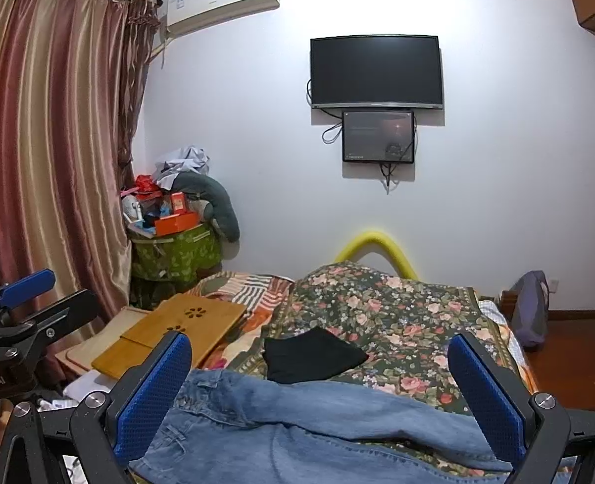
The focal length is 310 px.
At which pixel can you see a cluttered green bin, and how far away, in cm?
[174, 249], 163.8 cm

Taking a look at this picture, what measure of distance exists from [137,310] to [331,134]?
1371 millimetres

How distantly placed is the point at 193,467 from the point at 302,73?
1.806m

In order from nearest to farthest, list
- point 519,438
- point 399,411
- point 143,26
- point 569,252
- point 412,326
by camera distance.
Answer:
point 519,438 < point 399,411 < point 412,326 < point 569,252 < point 143,26

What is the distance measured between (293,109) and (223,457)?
1.695 m

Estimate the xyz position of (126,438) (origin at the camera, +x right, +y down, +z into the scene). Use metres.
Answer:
(-0.050, 0.055, 0.064)

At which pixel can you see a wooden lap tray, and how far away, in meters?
[172, 314], 1.018 meters

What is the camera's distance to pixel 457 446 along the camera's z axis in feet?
1.151

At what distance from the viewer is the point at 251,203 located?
6.253ft

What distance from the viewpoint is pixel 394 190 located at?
5.351 ft

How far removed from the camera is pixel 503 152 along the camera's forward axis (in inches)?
53.95

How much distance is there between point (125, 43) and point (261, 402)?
223.8 centimetres

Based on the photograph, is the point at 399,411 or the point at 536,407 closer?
the point at 536,407

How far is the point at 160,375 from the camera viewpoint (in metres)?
0.089

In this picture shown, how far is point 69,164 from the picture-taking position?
1298 millimetres

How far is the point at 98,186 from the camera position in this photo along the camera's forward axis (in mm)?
1499

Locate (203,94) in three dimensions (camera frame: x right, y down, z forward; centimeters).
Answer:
(-62.8, -96.4, 179.1)

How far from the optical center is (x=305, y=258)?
1905 mm

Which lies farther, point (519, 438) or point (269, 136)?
point (269, 136)
